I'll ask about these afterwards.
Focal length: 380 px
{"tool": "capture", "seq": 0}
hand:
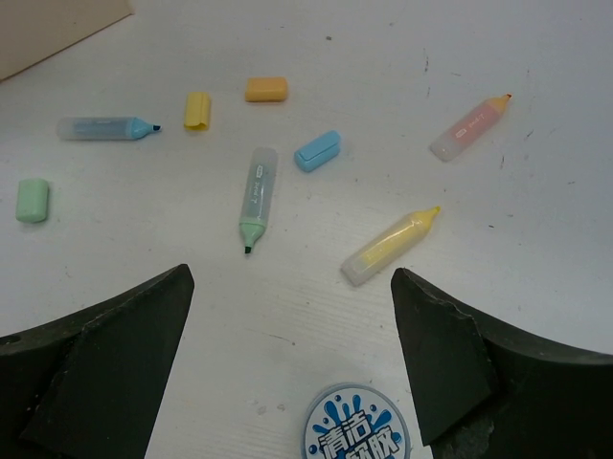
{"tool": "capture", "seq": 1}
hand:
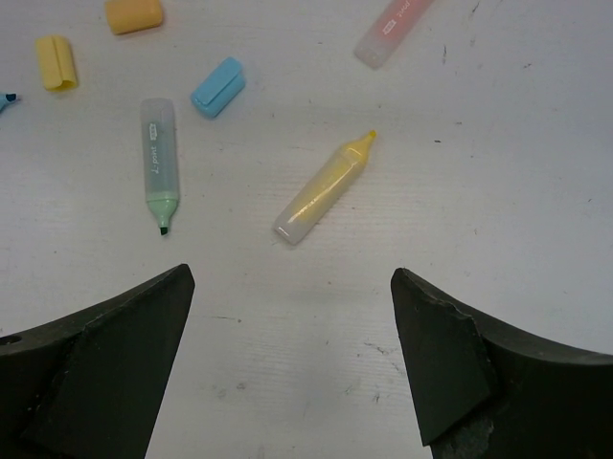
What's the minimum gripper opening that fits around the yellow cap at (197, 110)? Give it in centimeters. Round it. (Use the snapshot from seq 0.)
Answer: 2 cm
